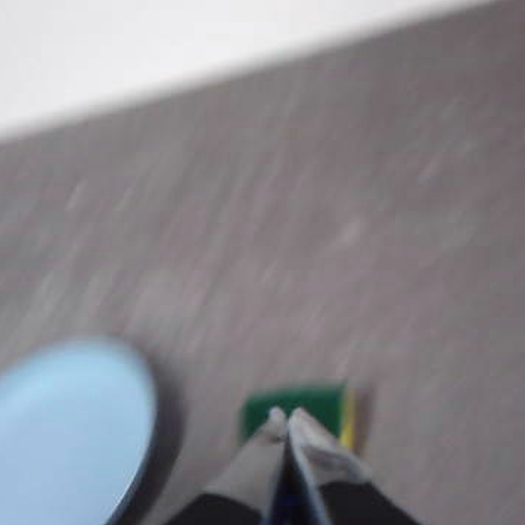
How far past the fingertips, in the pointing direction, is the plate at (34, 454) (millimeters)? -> 307
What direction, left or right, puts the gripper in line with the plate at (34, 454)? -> left
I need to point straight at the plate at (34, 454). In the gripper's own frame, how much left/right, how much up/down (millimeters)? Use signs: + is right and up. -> [-188, -212]
